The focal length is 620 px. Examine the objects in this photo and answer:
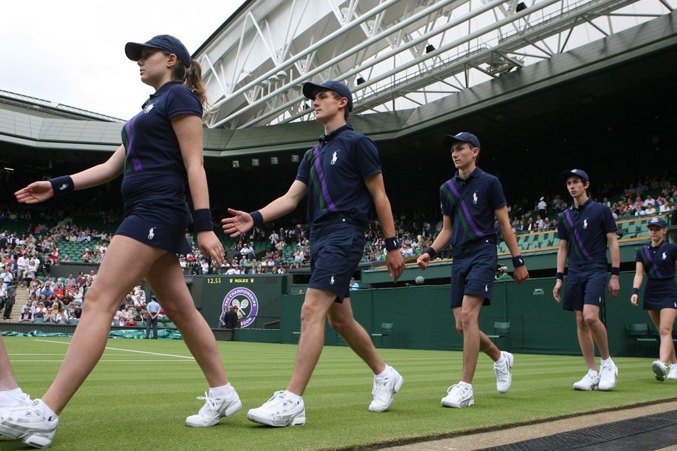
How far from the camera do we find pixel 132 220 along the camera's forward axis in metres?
3.13

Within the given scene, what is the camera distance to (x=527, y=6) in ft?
94.2

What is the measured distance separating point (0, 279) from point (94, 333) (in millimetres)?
26505

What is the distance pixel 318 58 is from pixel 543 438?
94.9 ft

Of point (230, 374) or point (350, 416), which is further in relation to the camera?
point (230, 374)

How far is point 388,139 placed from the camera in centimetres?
3316

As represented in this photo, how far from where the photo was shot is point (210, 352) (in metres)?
3.47

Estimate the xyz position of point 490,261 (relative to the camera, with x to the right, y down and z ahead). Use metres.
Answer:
(1.21, 0.29, 4.95)

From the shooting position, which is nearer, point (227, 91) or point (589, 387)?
point (589, 387)

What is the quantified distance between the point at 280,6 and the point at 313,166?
26918 millimetres

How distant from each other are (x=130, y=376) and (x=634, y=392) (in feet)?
17.5

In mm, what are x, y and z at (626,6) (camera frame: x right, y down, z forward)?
(10849, -8235, 23423)

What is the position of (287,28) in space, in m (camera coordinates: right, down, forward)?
(-2.19, -8.52, 26.96)

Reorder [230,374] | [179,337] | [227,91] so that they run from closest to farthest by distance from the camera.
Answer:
[230,374]
[179,337]
[227,91]

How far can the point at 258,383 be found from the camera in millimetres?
6598

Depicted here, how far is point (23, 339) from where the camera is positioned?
58.2ft

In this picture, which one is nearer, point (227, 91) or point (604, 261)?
point (604, 261)

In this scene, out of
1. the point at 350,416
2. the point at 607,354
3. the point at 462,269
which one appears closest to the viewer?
the point at 350,416

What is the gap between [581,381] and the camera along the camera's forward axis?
5936 millimetres

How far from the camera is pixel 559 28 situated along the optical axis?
24172mm

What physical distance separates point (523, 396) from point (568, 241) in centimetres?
192

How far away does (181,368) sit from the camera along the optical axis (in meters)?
8.55

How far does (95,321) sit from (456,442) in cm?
190
